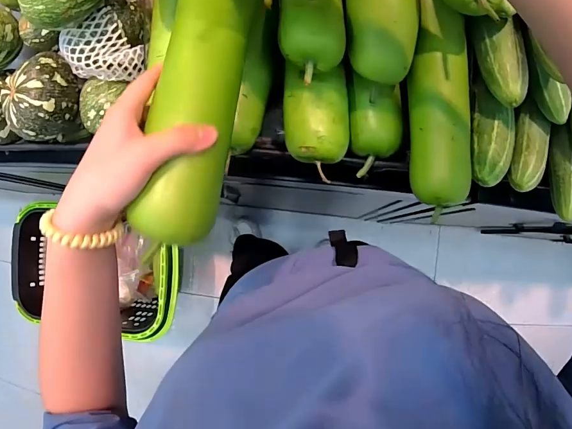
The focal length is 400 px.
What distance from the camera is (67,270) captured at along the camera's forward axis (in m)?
0.244

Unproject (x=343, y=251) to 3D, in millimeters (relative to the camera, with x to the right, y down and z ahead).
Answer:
(66, 41, 447)

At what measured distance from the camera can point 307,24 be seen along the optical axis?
1.027 feet

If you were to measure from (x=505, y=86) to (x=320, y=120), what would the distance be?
0.192 meters

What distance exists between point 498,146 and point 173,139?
323mm

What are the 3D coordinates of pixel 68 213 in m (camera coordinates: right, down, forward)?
(-0.146, -0.001, 0.239)

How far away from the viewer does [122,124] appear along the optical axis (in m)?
0.248

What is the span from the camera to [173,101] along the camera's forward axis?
0.875ft

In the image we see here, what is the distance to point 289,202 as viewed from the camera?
53.60 inches

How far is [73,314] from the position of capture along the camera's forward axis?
0.256 meters

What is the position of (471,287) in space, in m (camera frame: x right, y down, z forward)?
(0.677, 0.245, 1.284)

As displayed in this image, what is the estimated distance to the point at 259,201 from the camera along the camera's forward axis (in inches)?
53.78

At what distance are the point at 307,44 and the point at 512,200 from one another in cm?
39.2

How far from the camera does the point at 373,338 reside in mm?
226

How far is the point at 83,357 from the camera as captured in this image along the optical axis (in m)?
0.268
